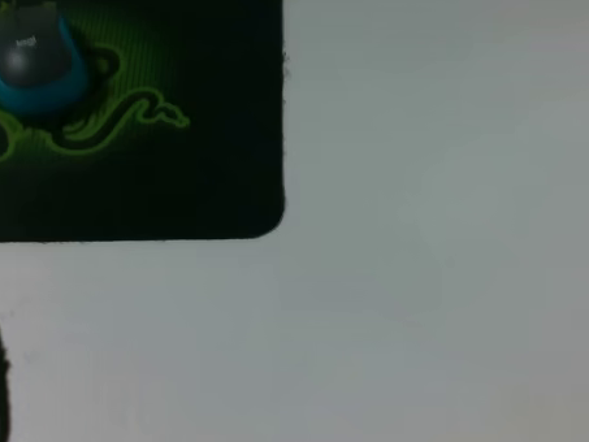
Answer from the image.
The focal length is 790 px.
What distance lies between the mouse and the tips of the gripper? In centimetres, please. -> Something like 37.4 cm.
